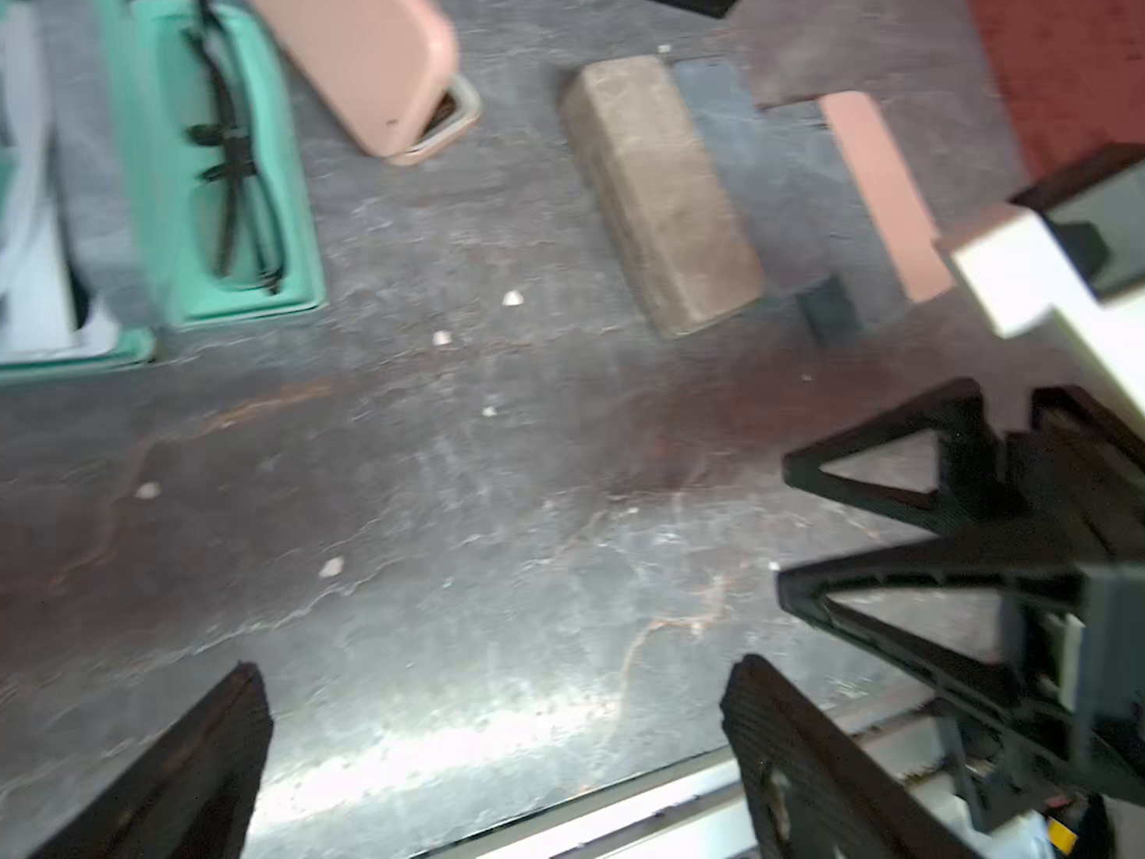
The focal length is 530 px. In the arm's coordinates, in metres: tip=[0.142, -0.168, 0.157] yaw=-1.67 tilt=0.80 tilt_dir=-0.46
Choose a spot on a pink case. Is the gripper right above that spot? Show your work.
Pink case: pixel (342, 2)
Spot straight below the gripper: (382, 597)
Gap right in the picture ≈ -0.040 m
Gap up in the picture ≈ 0.238 m
Picture right, in the arm's axes = (cos(yaw), sin(yaw)) = (cos(-1.67), sin(-1.67)) = (-0.099, -0.995)
Picture up, in the arm's axes = (-sin(yaw), cos(yaw)) = (0.995, -0.099)
Move = gap right × picture right + gap up × picture up = -0.040 × (-0.099, -0.995) + 0.238 × (0.995, -0.099) = (0.241, 0.016) m
Goal = tip + move = (0.142, -0.168) + (0.241, 0.016) = (0.383, -0.152) m
Length of the move = √(0.241² + 0.016²) = 0.242 m
Lined up (within 0.02 m)? 0.242 ≥ 0.02, so no
